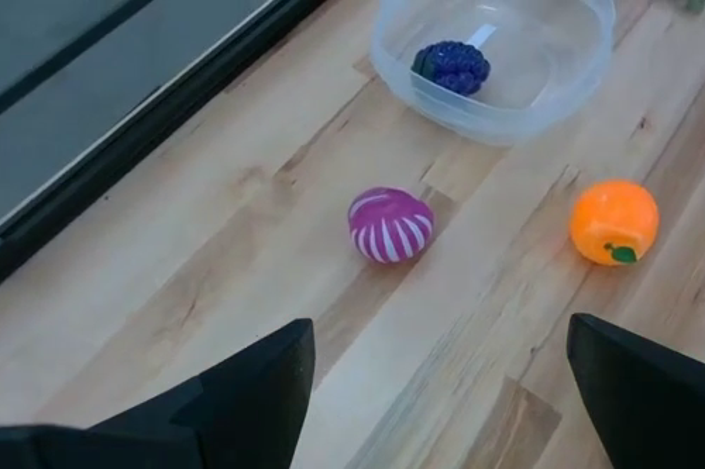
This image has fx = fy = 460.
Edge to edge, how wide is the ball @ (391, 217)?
approximately 5 centimeters
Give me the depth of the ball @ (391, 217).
approximately 28 centimeters
